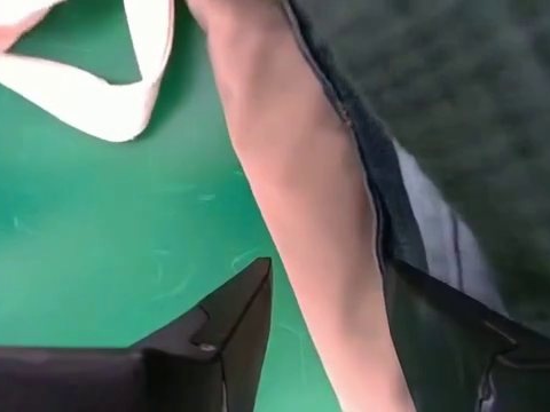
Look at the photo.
Out of the spot at pixel (470,325) and the spot at pixel (138,26), the one further from the camera is the spot at pixel (138,26).
distance from the spot at pixel (186,33) to the spot at pixel (470,325) is roughly 6.0 inches
From where the picture was taken, the spot at pixel (128,113) is about 6.3 inches away.
The depth of the spot at pixel (186,33) is 6.2 inches.
